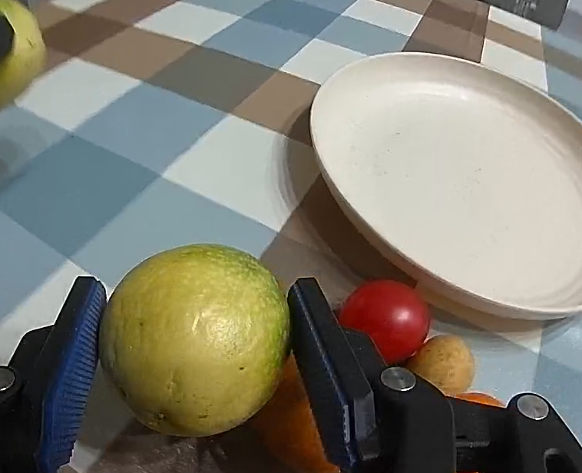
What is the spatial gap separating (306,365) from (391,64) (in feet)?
0.768

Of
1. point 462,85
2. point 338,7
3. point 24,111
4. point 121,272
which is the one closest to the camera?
point 121,272

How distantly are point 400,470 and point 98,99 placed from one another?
265 millimetres

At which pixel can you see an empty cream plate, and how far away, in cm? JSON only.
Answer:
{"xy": [474, 173], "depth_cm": 25.1}

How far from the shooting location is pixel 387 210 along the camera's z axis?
22.3cm

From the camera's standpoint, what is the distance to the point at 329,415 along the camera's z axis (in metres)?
0.084

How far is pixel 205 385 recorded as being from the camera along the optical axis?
0.095 m

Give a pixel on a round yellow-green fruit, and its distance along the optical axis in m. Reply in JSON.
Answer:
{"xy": [197, 342], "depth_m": 0.096}

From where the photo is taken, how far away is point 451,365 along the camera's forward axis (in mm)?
150

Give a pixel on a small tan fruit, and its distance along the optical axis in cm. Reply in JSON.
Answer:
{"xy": [443, 362], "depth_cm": 15.0}

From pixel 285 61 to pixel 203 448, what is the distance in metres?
0.258

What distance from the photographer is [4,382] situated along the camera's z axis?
7.0 centimetres

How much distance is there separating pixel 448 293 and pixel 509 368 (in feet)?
0.152

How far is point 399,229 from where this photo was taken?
0.216 m

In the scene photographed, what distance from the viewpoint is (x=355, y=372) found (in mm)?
86

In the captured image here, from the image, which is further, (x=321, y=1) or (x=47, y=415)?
(x=321, y=1)

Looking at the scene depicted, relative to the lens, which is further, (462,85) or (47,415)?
(462,85)

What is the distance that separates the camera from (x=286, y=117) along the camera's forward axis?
0.269m

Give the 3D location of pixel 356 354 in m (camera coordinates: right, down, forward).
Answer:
(0.014, 0.024, 0.093)

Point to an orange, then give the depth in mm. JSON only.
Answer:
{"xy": [293, 434], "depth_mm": 125}

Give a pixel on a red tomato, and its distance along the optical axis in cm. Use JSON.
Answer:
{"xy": [385, 319], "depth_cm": 15.5}

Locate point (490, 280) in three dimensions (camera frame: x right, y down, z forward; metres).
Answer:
(0.092, 0.022, 0.203)
